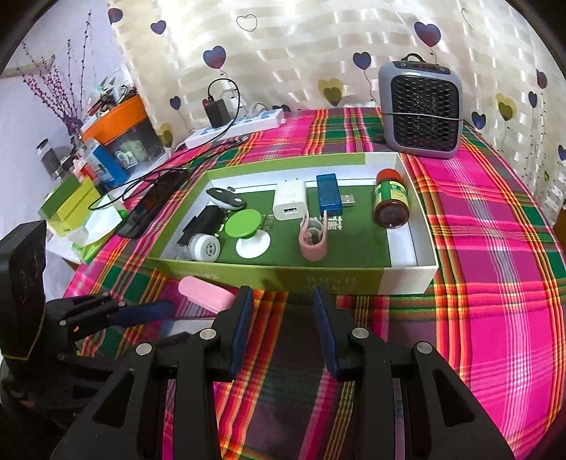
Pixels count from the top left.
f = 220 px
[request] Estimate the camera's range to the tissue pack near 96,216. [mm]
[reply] Around 292 mm.
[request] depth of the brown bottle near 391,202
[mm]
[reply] It's about 158 mm away.
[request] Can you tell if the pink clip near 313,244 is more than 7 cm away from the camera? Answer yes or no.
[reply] Yes.
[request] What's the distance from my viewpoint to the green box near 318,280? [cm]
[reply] It's roughly 14 cm from the lens.
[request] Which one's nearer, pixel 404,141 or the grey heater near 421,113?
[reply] The grey heater near 421,113 is in front.
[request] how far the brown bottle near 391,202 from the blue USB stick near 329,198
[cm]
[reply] roughly 6 cm
